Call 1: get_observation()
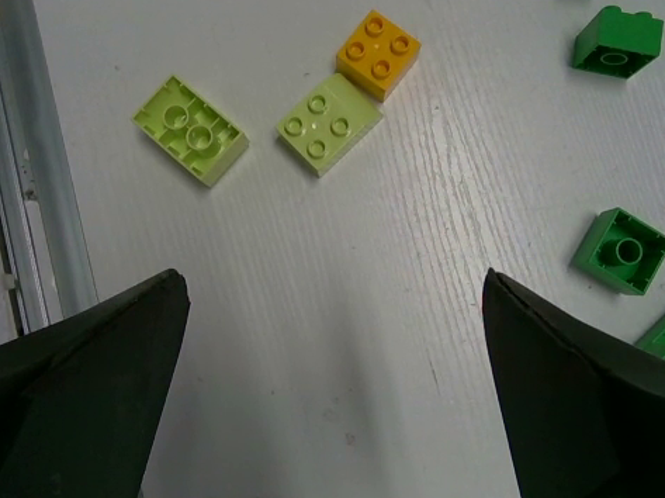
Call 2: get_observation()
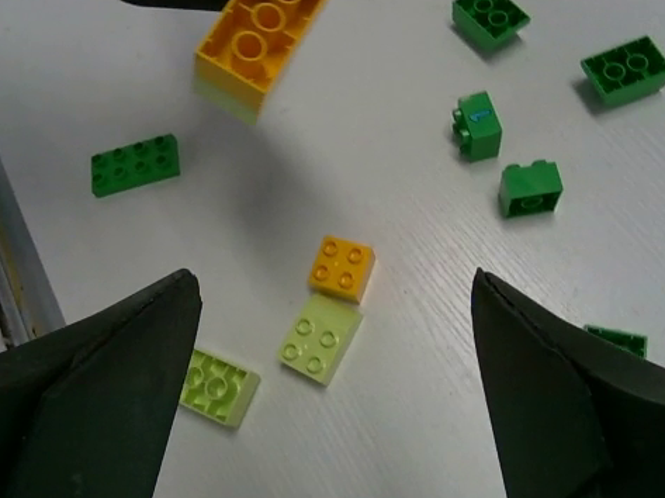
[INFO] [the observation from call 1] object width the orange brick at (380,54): 3.4 cm
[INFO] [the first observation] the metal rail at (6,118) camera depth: 30.8 cm
